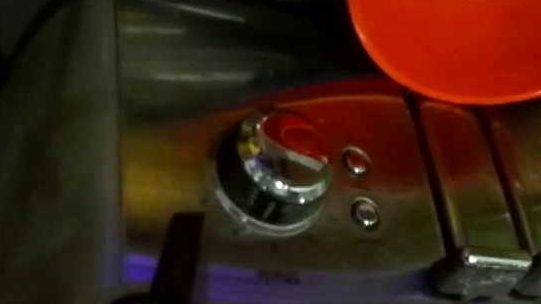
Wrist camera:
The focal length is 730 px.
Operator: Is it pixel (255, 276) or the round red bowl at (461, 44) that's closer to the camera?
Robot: pixel (255, 276)
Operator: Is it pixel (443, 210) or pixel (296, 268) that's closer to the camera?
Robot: pixel (296, 268)
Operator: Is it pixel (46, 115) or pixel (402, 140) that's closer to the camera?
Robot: pixel (46, 115)
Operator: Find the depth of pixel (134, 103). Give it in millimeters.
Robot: 214
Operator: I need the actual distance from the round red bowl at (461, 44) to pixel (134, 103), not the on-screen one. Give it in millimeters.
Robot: 132
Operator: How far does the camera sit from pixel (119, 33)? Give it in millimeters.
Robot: 225
